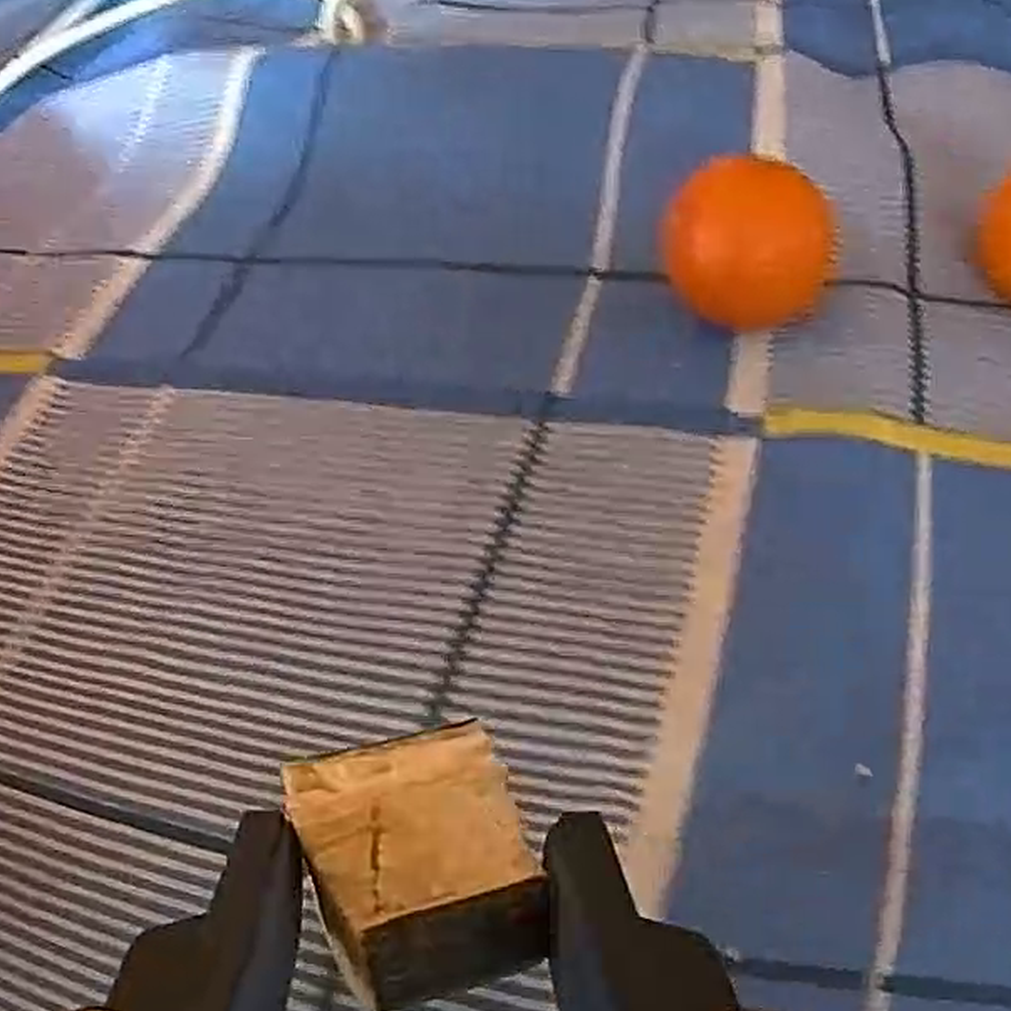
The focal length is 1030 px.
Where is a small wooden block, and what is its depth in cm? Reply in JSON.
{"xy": [426, 881], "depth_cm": 10.9}
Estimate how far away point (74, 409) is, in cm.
24.6
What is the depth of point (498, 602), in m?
0.184
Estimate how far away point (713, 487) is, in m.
0.190
